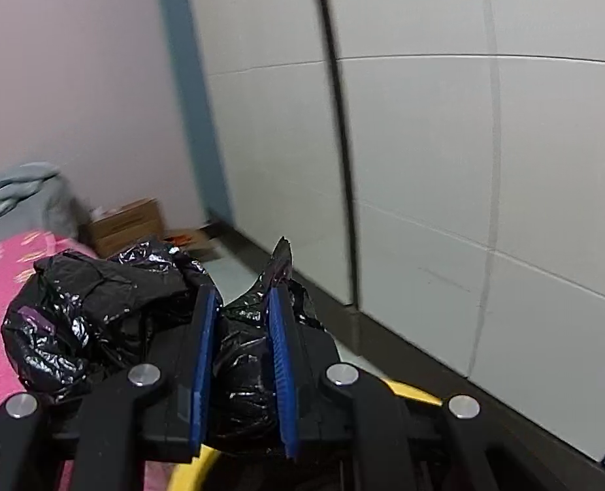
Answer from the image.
Subtracting the depth of the point at 137,318 from that of the point at 543,364 gives 49.9 centimeters.
Checking the point at 100,168 against the point at 441,159, the farther from the camera turns out to be the point at 100,168.
Between the point at 541,92 and the point at 394,97, the one lying at greater depth is the point at 394,97.
The range from the camera to the point at 74,151 is 154.3 centimeters.
The vector from the point at 543,364 to the point at 137,318 has a length of 72.0 centimeters.
